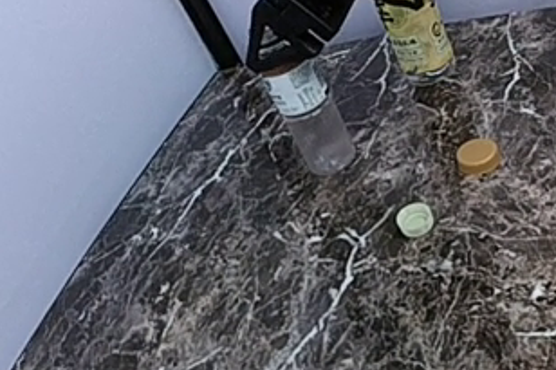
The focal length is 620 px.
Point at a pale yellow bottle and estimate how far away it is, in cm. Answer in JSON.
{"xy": [408, 11], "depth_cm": 61.0}
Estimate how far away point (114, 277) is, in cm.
67.7
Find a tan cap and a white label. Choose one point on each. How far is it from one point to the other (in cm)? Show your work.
Tan cap: at (477, 156), depth ≈ 53.3 cm
White label: at (296, 92), depth ≈ 56.2 cm
Difference in the image plane ≈ 17.3 cm
Depth difference = 56.2 - 53.3 = 2.9 cm
Total distance = sqrt(difference in the image plane^2 + depth difference^2) = sqrt(17.3^2 + 2.9^2) = 17.5 cm
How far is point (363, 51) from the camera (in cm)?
79.6
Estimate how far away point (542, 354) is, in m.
0.39
